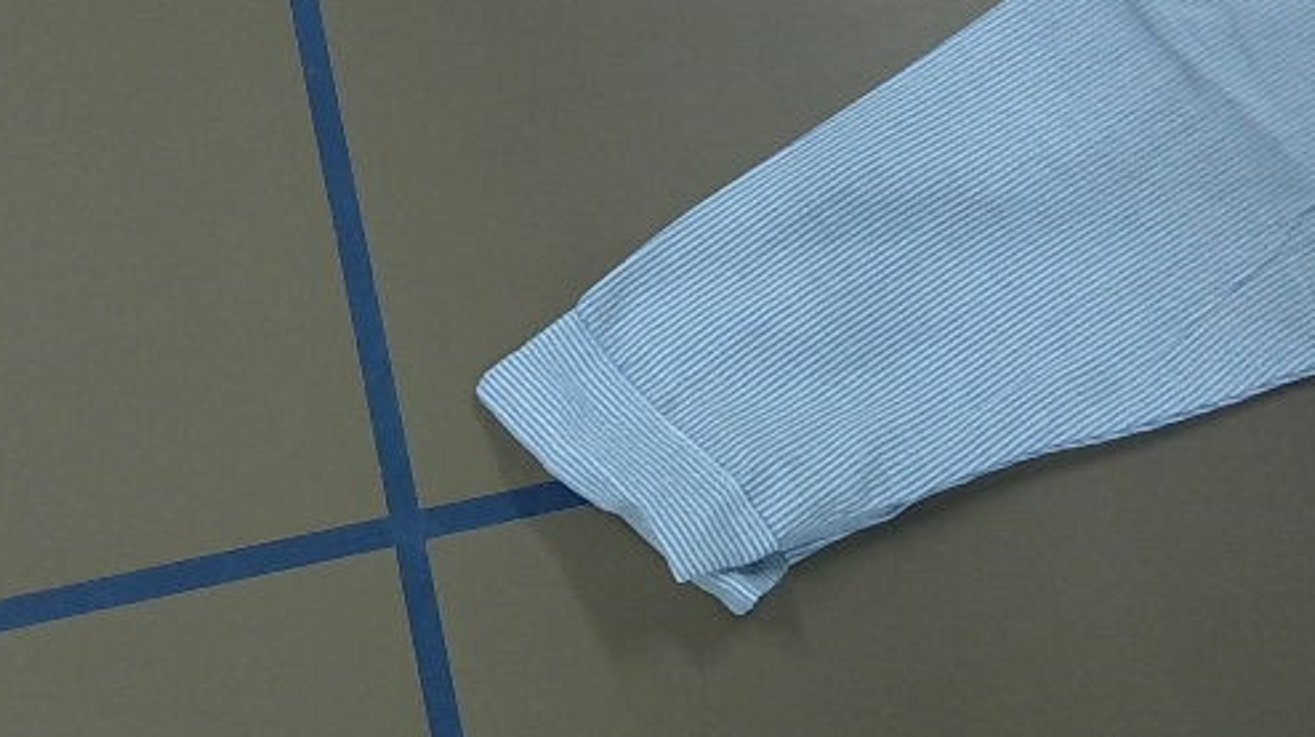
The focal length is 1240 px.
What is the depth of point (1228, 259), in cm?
43.8
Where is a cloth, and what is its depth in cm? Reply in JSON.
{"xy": [1122, 214], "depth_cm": 43.9}
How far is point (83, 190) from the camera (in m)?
0.418
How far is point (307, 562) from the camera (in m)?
0.395
